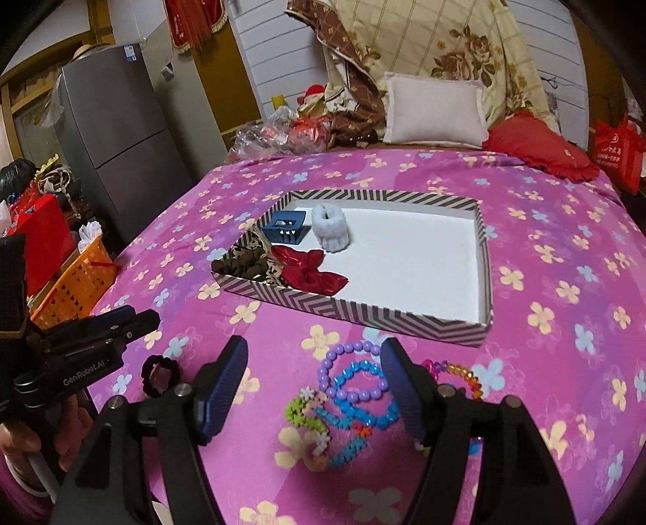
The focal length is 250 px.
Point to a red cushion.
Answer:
[537, 147]

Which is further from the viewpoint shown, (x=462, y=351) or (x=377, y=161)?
(x=377, y=161)

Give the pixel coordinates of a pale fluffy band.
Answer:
(331, 225)

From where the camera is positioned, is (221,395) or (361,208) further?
(361,208)

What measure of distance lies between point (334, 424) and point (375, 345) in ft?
0.267

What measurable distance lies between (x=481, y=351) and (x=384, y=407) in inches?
4.12

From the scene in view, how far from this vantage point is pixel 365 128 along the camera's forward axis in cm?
78.6

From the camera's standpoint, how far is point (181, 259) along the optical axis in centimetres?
45.1

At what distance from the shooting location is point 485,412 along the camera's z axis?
0.060m

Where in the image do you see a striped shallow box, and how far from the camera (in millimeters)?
(355, 311), 227 millimeters

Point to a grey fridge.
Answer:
[117, 121]

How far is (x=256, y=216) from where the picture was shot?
0.495 m

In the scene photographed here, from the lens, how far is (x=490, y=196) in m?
0.354

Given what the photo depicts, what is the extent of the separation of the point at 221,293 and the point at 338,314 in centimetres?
18.4

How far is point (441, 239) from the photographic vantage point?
302 mm

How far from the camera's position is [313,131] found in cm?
85.7

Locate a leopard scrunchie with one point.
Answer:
(248, 262)

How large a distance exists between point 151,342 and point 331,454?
11.40 inches

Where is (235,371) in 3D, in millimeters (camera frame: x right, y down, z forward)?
(-33, 42, 99)

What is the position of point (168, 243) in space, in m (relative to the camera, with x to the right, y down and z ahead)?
(-0.353, -0.081, 0.533)

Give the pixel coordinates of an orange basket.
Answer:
[77,279]

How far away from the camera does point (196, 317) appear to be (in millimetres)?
313
